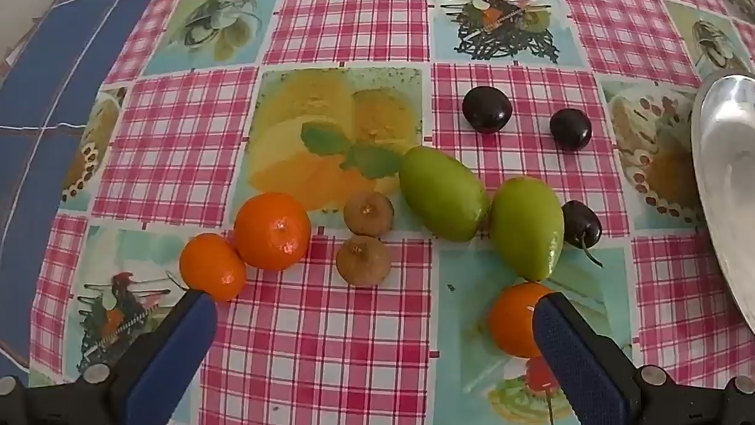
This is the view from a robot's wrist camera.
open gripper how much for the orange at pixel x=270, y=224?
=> 1.5 inches
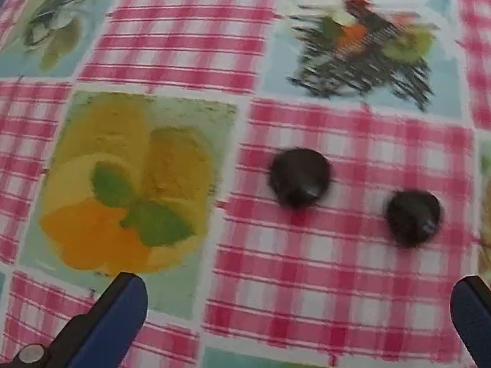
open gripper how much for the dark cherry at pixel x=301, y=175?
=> 1.1 inches
